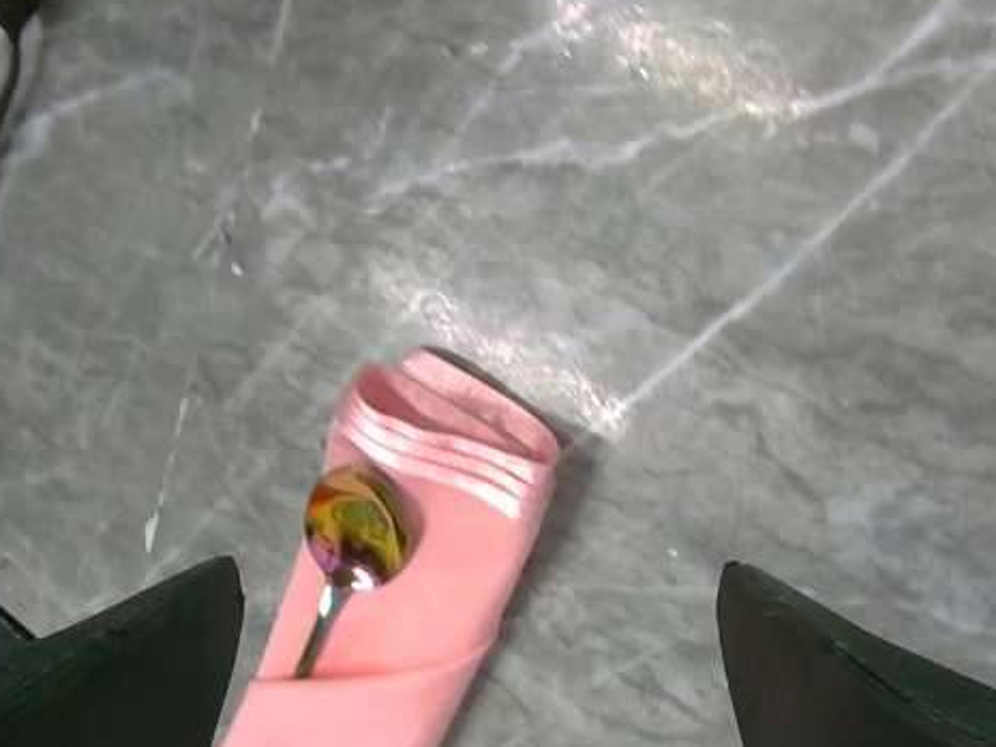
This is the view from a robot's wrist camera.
<question>Identify whether the spoon at <356, 527> is left or right of the gripper in the image.</question>
<answer>Left</answer>
<question>What advance is still needed to bring the fingertips level with the spoon at <356, 527>?</question>
<answer>Approximately 100mm</answer>
